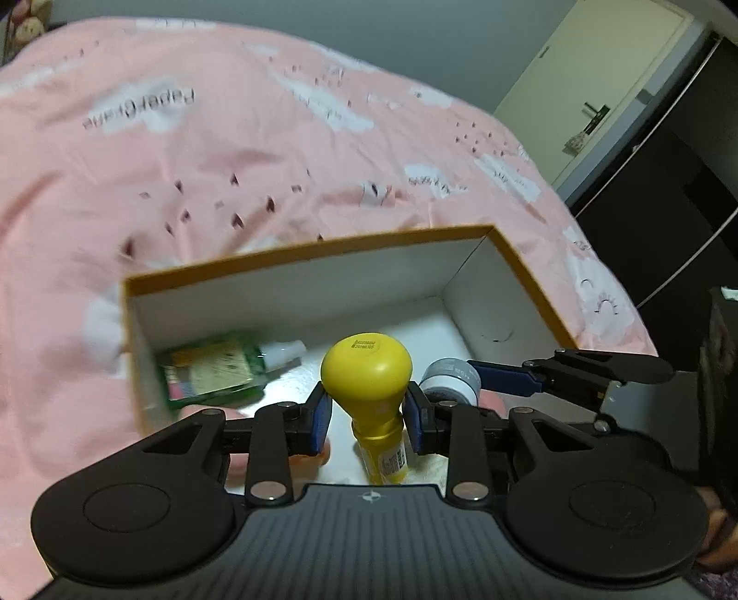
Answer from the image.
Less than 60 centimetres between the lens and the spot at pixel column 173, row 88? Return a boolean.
true
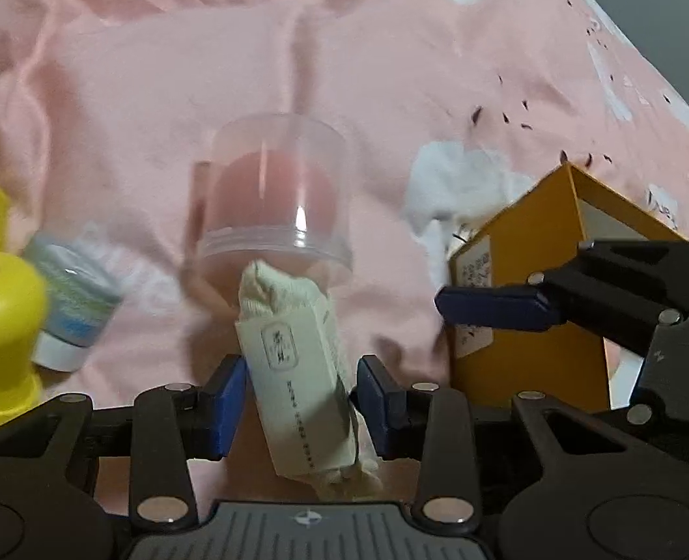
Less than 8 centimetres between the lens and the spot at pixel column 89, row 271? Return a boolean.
false
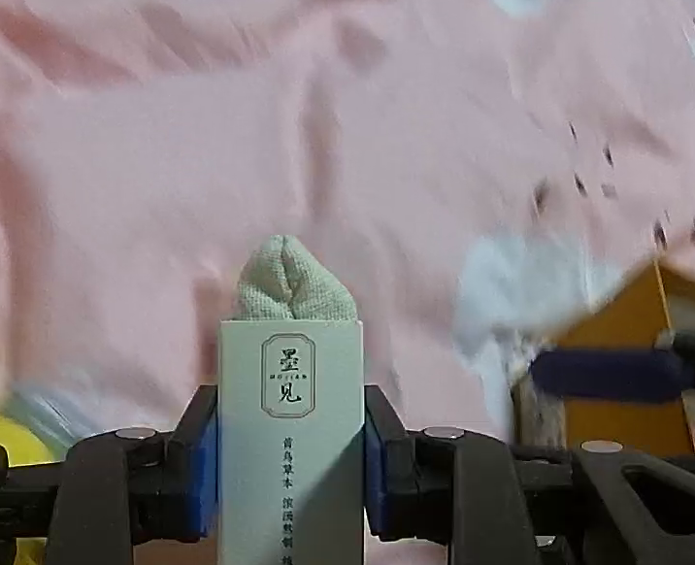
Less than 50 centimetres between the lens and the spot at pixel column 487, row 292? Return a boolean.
true
